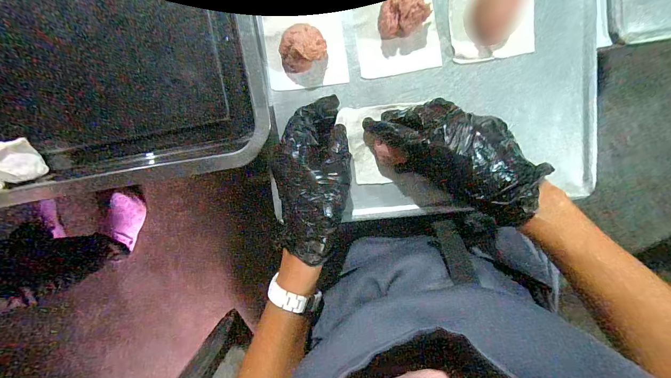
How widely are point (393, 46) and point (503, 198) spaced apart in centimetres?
18.1

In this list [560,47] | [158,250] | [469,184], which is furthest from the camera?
[158,250]

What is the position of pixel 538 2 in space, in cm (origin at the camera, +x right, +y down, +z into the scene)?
(19.4, -17.8, 30.5)

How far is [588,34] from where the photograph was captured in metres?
0.305

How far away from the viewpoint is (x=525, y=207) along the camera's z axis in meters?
0.258

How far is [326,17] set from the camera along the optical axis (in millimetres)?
323

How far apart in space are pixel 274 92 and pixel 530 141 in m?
0.265

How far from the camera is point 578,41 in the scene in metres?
0.307

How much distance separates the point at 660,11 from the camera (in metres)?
0.301

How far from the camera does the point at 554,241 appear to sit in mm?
254

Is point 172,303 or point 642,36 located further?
point 172,303

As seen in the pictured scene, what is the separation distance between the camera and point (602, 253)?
0.809 feet

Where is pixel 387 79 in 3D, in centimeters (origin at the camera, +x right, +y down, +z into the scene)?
(5.3, -11.2, 32.6)

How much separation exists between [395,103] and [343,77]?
6.0 centimetres

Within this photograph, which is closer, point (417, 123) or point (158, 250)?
point (417, 123)

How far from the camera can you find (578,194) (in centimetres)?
32.2

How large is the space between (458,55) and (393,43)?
0.065 metres

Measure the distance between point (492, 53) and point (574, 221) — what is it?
0.173m

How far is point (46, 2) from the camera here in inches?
17.68

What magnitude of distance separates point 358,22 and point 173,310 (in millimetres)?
1188

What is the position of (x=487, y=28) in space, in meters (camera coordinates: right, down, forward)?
(0.145, -0.154, 0.306)

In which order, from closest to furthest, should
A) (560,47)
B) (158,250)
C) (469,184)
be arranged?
(469,184)
(560,47)
(158,250)

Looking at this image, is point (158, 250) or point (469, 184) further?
point (158, 250)
